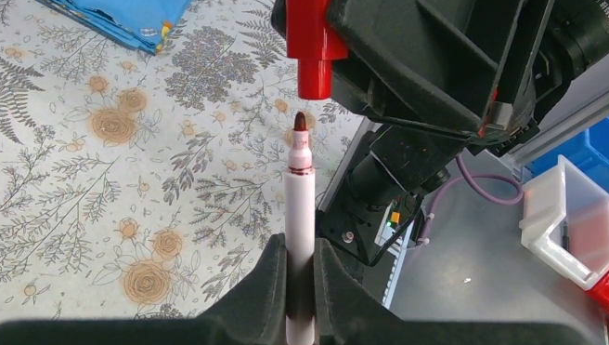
Less than 190 mm from the camera: is that where the spot at (x=168, y=266) is?
no

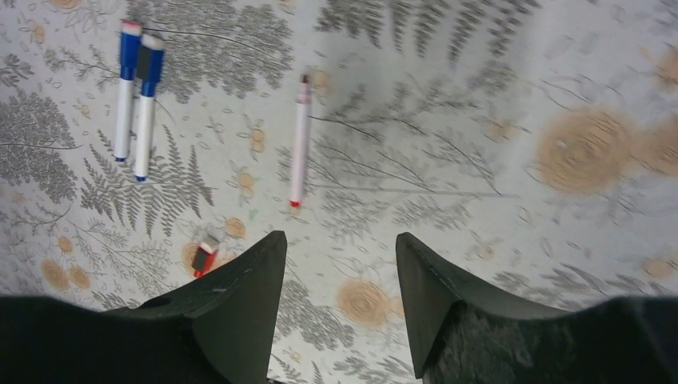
Less than 200 mm from the camera: is that where the spot at (x=29, y=206) is?
no

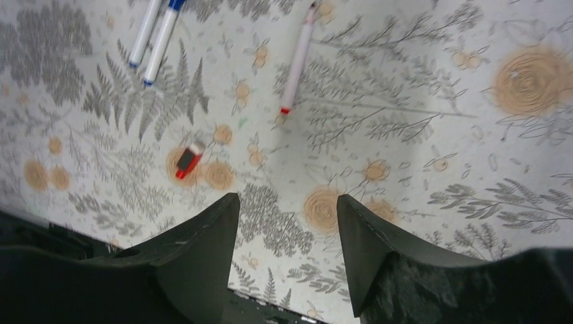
Less than 100 mm from the camera: is that where the spot at (x=351, y=19) is?
no

